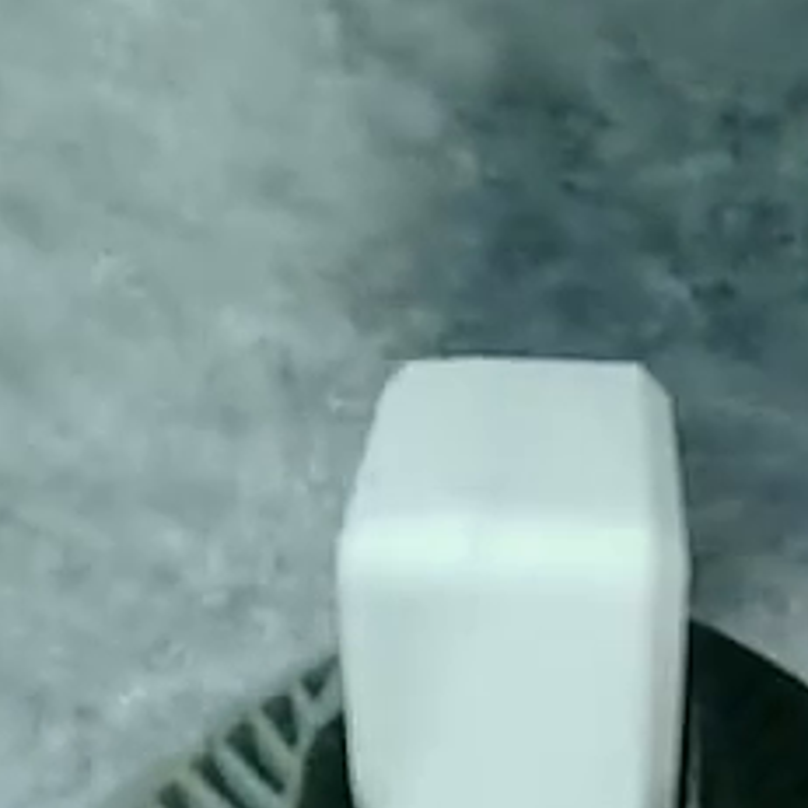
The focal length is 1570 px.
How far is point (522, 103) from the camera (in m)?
0.13
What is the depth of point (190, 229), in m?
0.14
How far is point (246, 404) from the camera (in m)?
0.14
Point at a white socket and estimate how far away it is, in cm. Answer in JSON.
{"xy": [508, 522], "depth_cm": 10.2}
